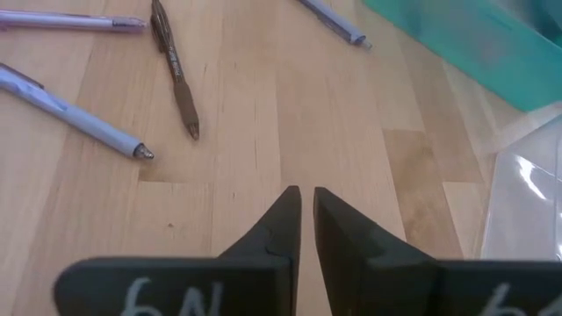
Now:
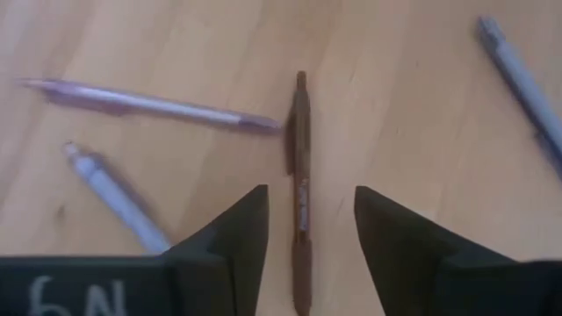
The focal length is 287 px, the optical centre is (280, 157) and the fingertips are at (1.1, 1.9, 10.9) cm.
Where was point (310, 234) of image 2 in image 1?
[185, 80]
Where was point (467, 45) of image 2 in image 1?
out of view
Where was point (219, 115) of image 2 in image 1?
[93, 21]
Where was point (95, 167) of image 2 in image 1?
out of view
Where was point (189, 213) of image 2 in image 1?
[82, 94]
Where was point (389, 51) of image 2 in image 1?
out of view
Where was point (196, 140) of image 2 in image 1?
[78, 43]
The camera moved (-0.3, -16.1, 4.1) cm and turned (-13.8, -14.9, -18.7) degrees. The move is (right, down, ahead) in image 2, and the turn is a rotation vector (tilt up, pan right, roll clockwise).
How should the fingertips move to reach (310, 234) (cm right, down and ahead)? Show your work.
Match in image 1: (185, 80)
Lens distortion: small
With the camera's turn undone = (185, 80) rotated by (13.8, 14.9, 18.7) degrees = (299, -12)
Disparity in y = -12 - 234 = -246 px
Pixels from centre = -12 - 157 = -169 px
Depth = (focal length · move down - pixels from centre · move ahead) / disparity = (287 · (-16.1) - (-169) · 4.1) / (-246) = (-4620.7 - (-692.9)) / (-246) = -3927.8 / (-246) = 16.0 cm
Right of the camera = (x - centre x) · depth / focal length = (310 - 280) · 16.0 / 287 = 1.7 cm
Down from the camera = (y - centre y) · depth / focal length = (234 - 157) · 16.0 / 287 = 4.3 cm
From the fingertips = (right, down, depth) - fingertips = (1.7, 4.3, 16.0) - (1.1, 1.9, 10.9) = (0.6, 2.4, 5.1) cm
Between the fingers? no
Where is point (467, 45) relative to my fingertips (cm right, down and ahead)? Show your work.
Match in image 1: out of view, so can't triangulate
Estimated depth ≈ 18.9 cm
Right of the camera ≈ 12.5 cm
Down from the camera ≈ -7.5 cm
From the fingertips = (right, down, depth) - fingertips = (12.5, -7.5, 18.9) - (1.1, 1.9, 10.9) = (11.4, -9.4, 8.0) cm
Between the fingers? no
